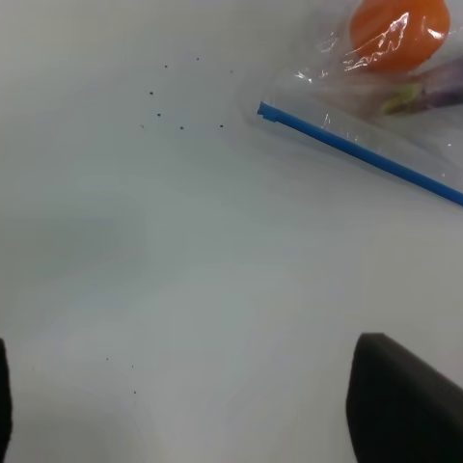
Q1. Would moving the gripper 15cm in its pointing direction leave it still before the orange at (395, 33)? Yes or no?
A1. yes

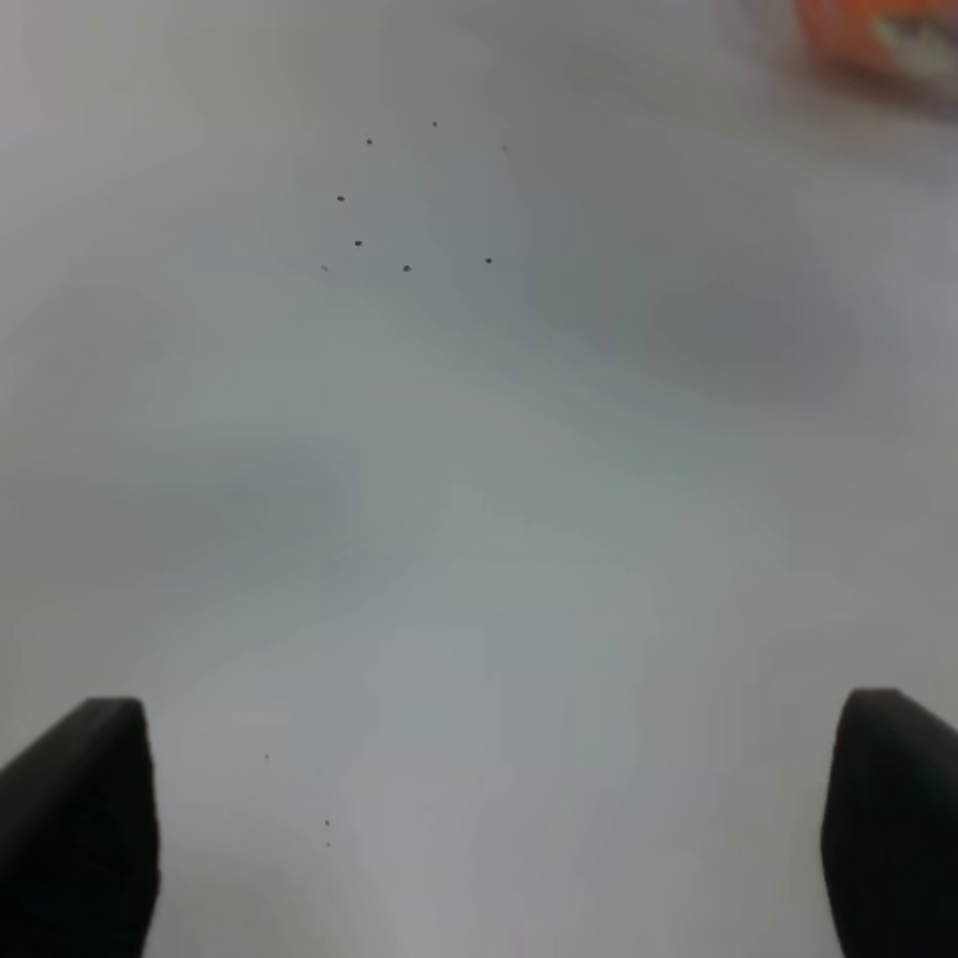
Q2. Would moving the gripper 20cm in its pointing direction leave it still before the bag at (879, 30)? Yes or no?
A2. yes

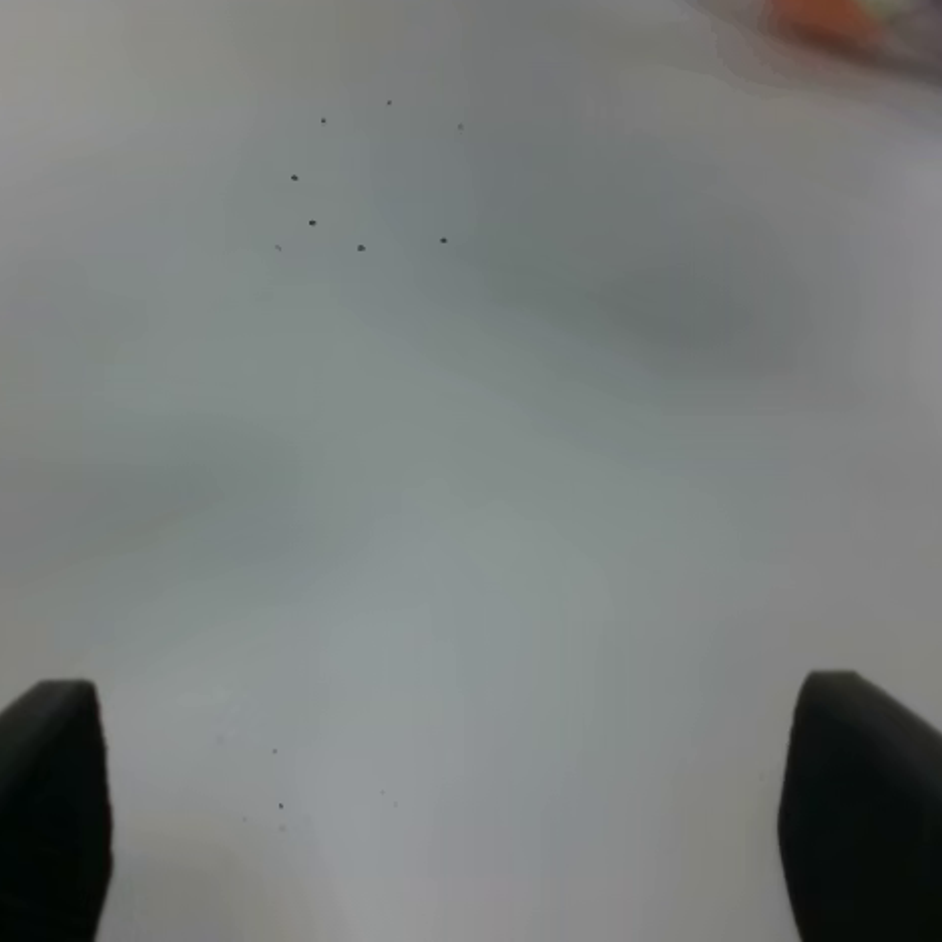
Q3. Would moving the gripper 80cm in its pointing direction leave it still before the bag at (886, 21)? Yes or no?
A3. no

